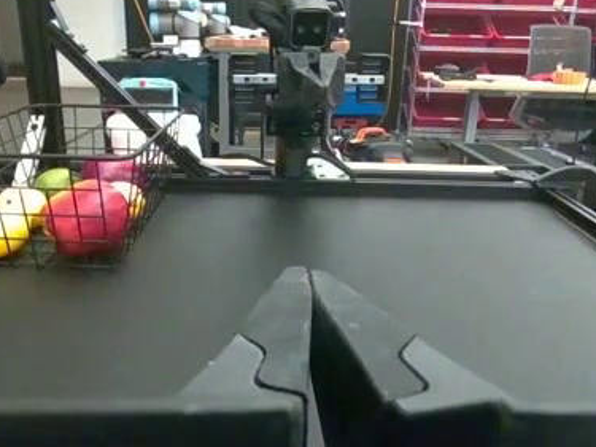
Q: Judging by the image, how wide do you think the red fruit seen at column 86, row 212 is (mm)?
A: 79 millimeters
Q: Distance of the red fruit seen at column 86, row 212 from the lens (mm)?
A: 512 millimeters
